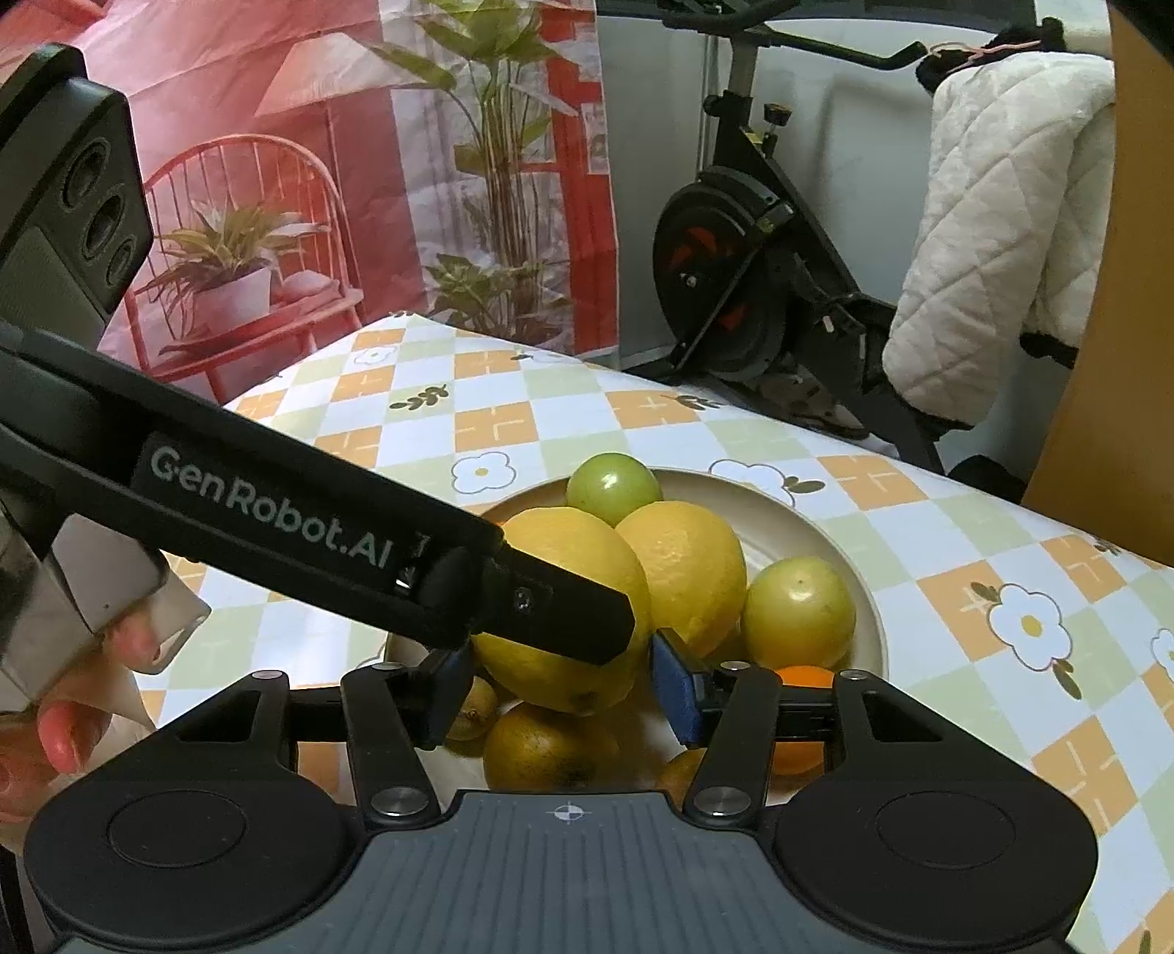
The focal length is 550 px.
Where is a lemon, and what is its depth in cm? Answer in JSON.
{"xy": [690, 558], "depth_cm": 18.1}
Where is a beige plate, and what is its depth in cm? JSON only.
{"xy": [772, 531], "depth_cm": 24.2}
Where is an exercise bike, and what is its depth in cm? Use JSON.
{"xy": [752, 282], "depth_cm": 101.4}
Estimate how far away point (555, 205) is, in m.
0.90
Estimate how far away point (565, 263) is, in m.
0.98
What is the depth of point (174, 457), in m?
0.06
